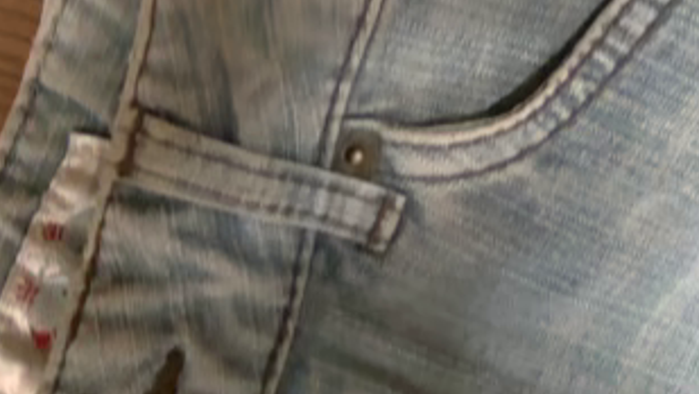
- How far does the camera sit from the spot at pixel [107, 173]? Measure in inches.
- 6.6 inches
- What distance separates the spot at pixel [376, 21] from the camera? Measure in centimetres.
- 15.9 centimetres
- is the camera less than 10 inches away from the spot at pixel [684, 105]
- yes
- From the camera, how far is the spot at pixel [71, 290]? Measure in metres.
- 0.172 metres
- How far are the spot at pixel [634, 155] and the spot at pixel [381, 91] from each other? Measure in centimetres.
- 6.0 centimetres
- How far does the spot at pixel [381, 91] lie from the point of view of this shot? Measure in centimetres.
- 16.3 centimetres
